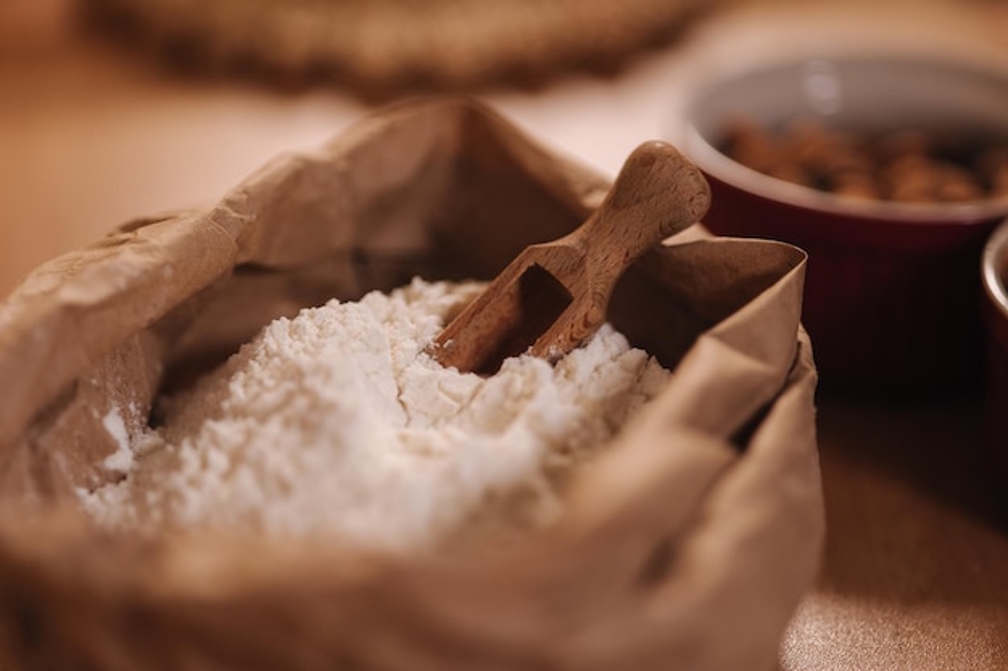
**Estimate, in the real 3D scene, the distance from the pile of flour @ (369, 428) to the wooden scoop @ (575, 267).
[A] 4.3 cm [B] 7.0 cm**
B

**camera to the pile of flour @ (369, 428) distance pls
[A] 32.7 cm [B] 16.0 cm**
A

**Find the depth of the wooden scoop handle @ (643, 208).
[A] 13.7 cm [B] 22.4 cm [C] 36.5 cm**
C

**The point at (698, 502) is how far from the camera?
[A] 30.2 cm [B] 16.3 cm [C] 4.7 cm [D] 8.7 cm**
A

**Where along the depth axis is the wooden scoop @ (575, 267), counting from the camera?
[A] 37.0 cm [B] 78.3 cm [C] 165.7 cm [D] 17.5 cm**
A

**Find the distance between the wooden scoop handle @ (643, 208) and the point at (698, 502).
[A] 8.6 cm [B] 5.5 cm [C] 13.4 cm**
A

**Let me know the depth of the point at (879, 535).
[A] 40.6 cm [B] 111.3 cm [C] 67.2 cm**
A

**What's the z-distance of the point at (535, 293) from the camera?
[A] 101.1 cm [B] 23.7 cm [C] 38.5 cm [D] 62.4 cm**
C

